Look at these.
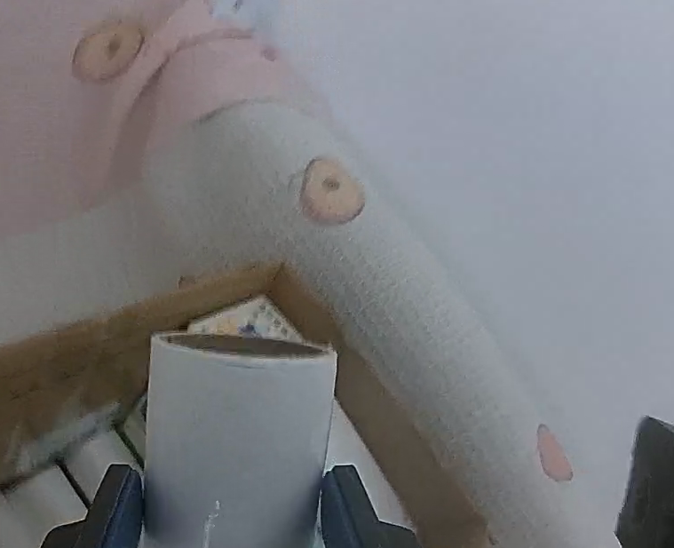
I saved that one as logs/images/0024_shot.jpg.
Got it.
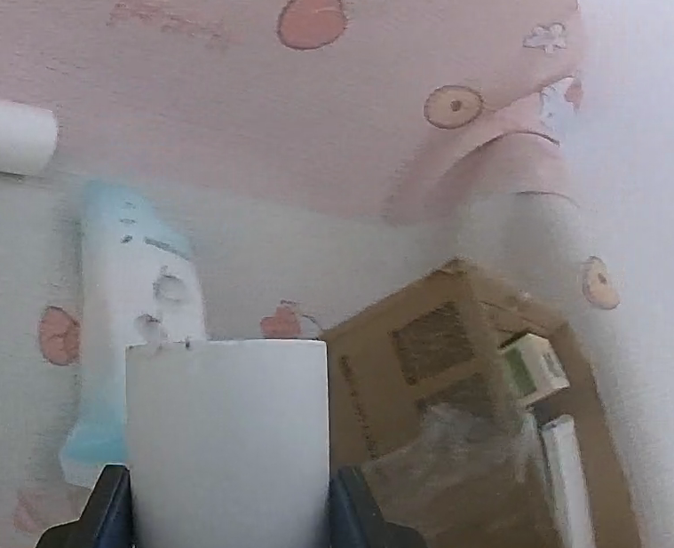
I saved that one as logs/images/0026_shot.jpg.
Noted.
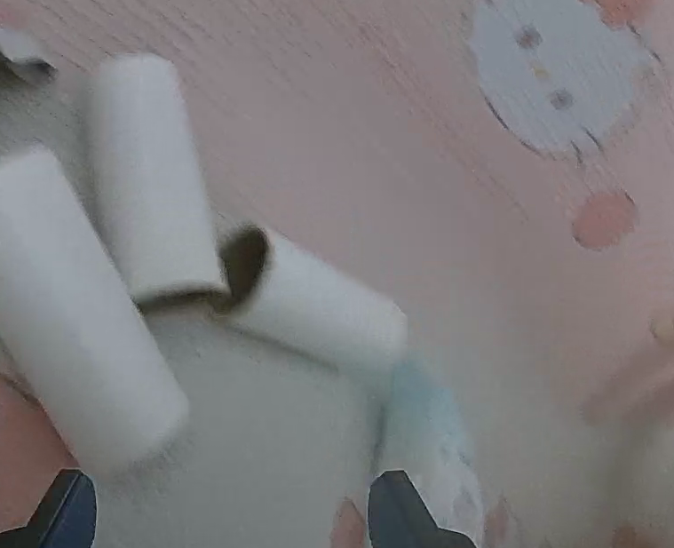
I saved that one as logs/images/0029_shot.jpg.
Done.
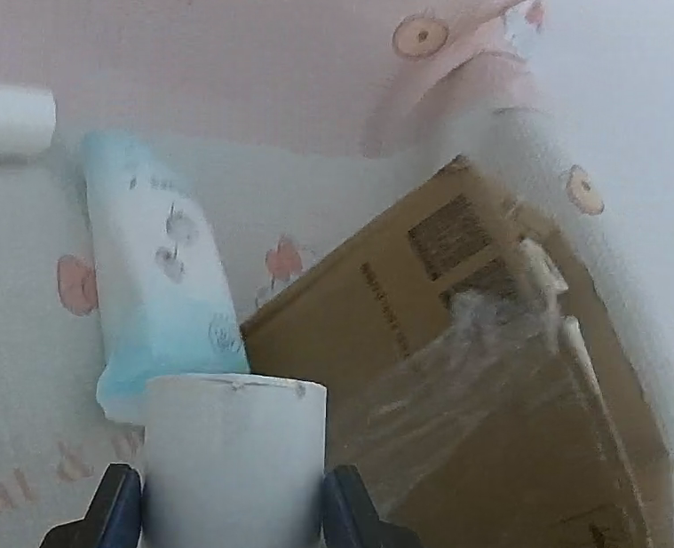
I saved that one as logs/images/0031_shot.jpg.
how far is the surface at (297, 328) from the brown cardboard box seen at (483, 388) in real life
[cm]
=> around 11.2cm
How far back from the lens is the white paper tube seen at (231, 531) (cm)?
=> around 9.9cm
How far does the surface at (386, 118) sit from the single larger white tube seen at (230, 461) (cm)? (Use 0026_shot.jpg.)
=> around 53.1cm
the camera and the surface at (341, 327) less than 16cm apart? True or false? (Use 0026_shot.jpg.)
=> false
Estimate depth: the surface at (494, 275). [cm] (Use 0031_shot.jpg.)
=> around 23.9cm
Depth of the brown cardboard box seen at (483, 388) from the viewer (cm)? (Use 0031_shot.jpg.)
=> around 23.8cm
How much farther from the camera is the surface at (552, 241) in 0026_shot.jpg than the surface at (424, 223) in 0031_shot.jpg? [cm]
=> 28.0cm
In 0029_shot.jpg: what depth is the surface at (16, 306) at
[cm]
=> around 13.7cm
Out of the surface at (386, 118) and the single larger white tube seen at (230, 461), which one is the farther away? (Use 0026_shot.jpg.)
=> the surface at (386, 118)
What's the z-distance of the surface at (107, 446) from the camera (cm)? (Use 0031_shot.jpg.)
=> around 24.3cm
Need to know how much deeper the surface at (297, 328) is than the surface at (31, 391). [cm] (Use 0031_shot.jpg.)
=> around 7.8cm
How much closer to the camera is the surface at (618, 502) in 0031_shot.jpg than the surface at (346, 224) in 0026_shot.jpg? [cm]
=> 40.5cm
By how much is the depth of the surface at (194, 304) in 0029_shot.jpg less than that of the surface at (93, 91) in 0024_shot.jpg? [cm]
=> 24.2cm
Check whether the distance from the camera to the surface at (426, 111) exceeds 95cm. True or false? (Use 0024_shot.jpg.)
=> false
